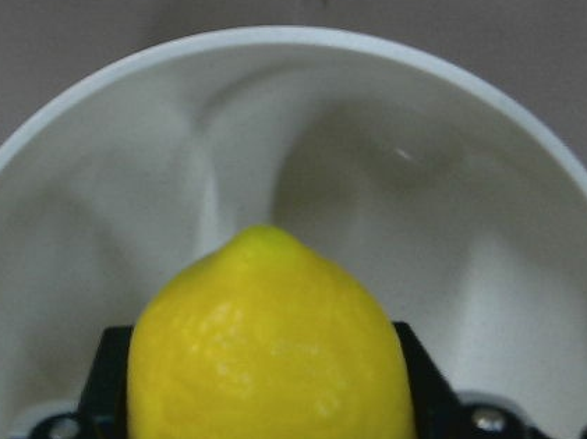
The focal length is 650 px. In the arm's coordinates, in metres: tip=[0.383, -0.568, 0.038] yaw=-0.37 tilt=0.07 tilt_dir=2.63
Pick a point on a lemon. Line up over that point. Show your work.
Lemon: at (269, 346)
Spot straight below the gripper: (253, 290)
Error right in the image ≈ 0.003 m
Error up in the image ≈ 0.020 m (measured parallel to the ground, though from here the point appears below the landing spot)
Image right, in the arm's axes = (cos(yaw), sin(yaw)) = (cos(-0.37), sin(-0.37)) = (0.932, -0.362)
Image up, in the arm's axes = (-sin(yaw), cos(yaw)) = (0.362, 0.932)
Move = error right * image right + error up * image up = 0.003 * (0.932, -0.362) + 0.020 * (0.362, 0.932) = (0.010, 0.018) m
Target = tip + move = (0.383, -0.568) + (0.010, 0.018) = (0.393, -0.550) m
Length of the move = sqrt(0.010^2 + 0.018^2) = 0.021 m
Lined up before moving (within 0.02 m)? 0.021 >= 0.02, so no
